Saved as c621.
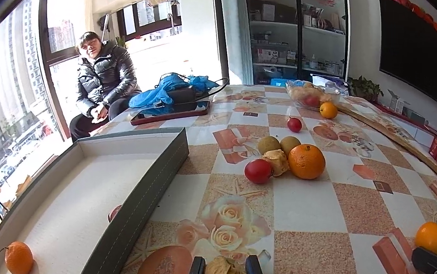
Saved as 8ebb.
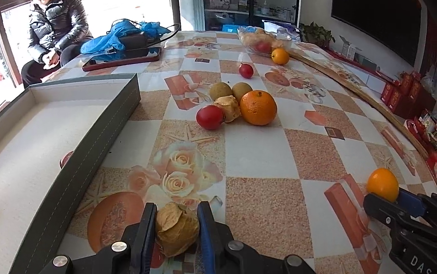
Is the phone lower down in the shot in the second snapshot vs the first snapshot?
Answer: No.
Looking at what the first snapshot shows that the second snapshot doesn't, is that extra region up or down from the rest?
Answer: Up.
